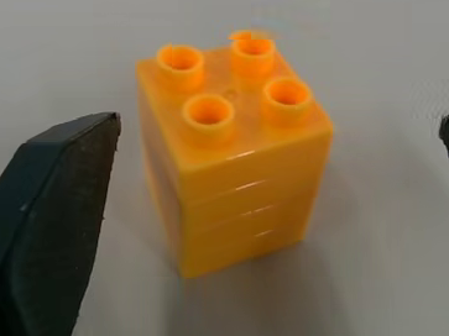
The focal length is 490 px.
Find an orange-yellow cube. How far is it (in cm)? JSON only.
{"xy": [233, 158], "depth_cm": 9.1}
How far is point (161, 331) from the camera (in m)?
0.10
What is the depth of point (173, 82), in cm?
10.1
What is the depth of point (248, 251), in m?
0.11
